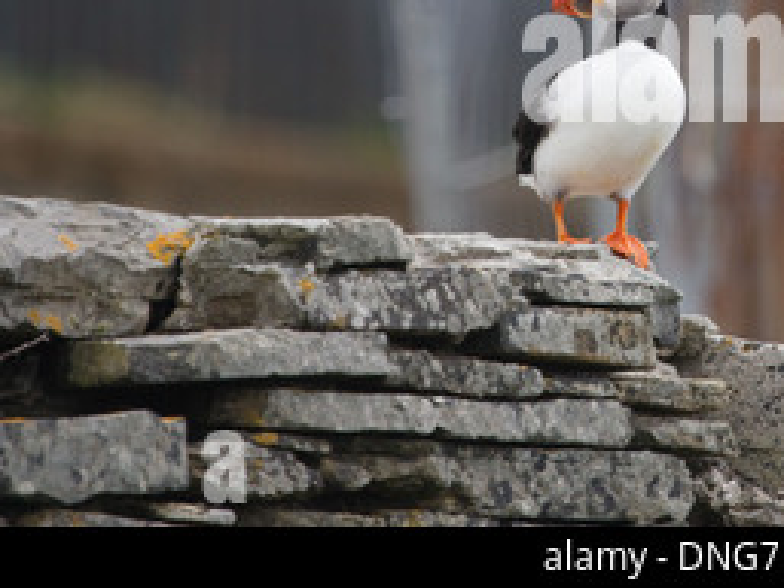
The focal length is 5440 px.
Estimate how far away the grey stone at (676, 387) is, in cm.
861.7
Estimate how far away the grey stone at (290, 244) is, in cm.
812.5
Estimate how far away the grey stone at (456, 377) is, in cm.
821.1
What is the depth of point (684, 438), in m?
8.559
